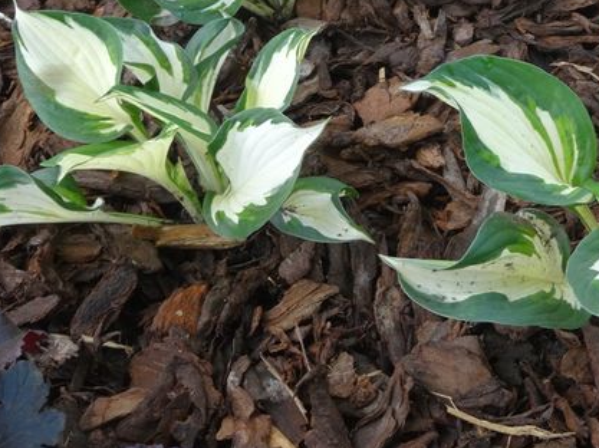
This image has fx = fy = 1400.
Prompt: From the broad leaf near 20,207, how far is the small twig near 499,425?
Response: approx 14.2 inches

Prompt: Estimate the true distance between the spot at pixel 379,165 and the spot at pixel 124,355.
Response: Just about 9.7 inches.

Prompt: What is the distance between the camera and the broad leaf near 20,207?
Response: The depth is 38.4 inches.

